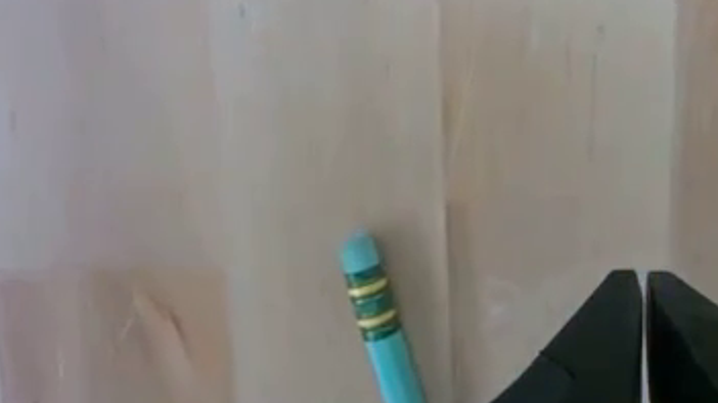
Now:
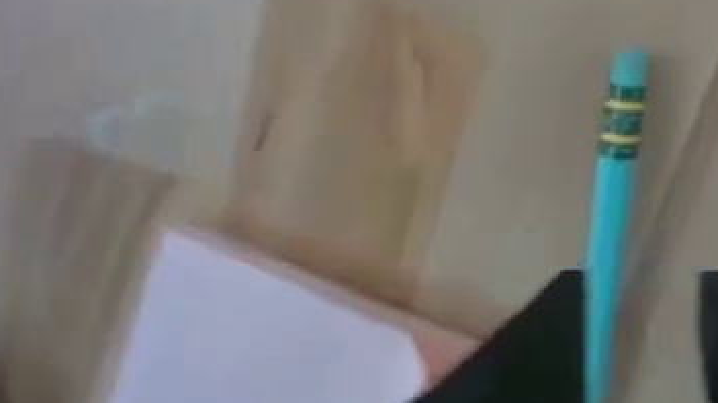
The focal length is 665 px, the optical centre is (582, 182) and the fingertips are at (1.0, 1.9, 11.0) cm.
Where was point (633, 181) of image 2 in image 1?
[398, 354]
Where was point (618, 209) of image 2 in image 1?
[400, 385]
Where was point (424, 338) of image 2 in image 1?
out of view
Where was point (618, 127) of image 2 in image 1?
[368, 311]
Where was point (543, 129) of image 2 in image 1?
[305, 332]
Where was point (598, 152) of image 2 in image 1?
[362, 338]
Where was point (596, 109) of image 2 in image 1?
[347, 296]
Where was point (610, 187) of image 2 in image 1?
[384, 367]
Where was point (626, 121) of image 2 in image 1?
[373, 303]
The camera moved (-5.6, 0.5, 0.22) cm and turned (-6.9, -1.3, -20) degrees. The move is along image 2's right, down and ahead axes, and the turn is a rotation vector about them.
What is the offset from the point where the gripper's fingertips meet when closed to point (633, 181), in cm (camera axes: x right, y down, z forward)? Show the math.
Match in image 1: (398, 354)
Lens distortion: small
Corrected for the turn = (398, 354) rotated by (6.9, 1.3, 20) degrees = (384, 203)
Disparity in x = 384 - 633 = -249 px
Pixels from centre = 384 - 582 = -198 px
Depth = (focal length × move right - pixels from centre × move ahead) / disparity = (665 × (-5.6) - (-198) × 0.22) / (-249) = (-3724 - (-43.56)) / (-249) = -3680.44 / (-249) = 14.8 cm
Right of the camera = (x - centre x) × depth / focal length = (633 - 582) × 14.8 / 665 = 1.1 cm
Down from the camera = (y - centre y) × depth / focal length = (181 - 182) × 14.8 / 665 = 0.0 cm
From the fingertips = (right, down, depth) - fingertips = (1.1, 0.0, 14.8) - (1.0, 1.9, 11.0) = (0.1, -1.9, 3.8) cm
Between the fingers? no
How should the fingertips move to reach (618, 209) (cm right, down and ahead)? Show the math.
Match in image 1: (400, 385)
Lens distortion: small
Corrected for the turn = (400, 385) rotated by (6.9, 1.3, 20) degrees = (377, 232)
Disparity in x = 377 - 618 = -241 px
Pixels from centre = 377 - 582 = -205 px
Depth = (focal length × move right - pixels from centre × move ahead) / disparity = (665 × (-5.6) - (-205) × 0.22) / (-241) = (-3724 - (-45.1)) / (-241) = -3678.9 / (-241) = 15.3 cm
Right of the camera = (x - centre x) × depth / focal length = (618 - 582) × 15.3 / 665 = 0.8 cm
Down from the camera = (y - centre y) × depth / focal length = (209 - 182) × 15.3 / 665 = 0.6 cm
From the fingertips = (right, down, depth) - fingertips = (0.8, 0.6, 15.3) - (1.0, 1.9, 11.0) = (-0.2, -1.3, 4.3) cm
Between the fingers? no
